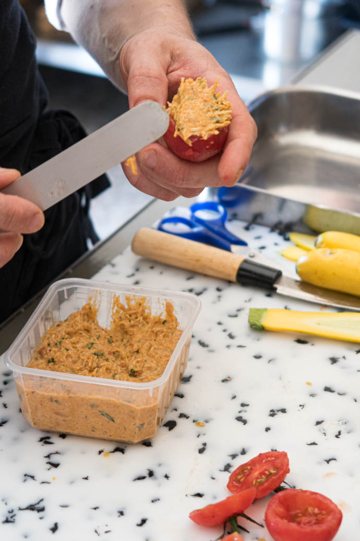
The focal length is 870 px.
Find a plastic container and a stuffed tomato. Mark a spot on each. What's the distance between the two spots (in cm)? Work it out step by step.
Plastic container: pixel (94, 392), depth ≈ 60.9 cm
Stuffed tomato: pixel (198, 121), depth ≈ 66.2 cm
Offset in the image plane ≈ 21.3 cm
Depth offset = 66.2 - 60.9 = 5.3 cm
Total distance = sqrt(offset in the image plane^2 + depth offset^2) = sqrt(21.3^2 + 5.3^2) = 21.9 cm
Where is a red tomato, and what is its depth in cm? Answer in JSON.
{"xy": [223, 508], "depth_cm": 56.6}
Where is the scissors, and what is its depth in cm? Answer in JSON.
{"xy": [203, 226], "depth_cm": 83.8}
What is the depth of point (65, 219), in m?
0.839
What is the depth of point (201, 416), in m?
0.655
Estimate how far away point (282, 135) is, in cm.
101.4
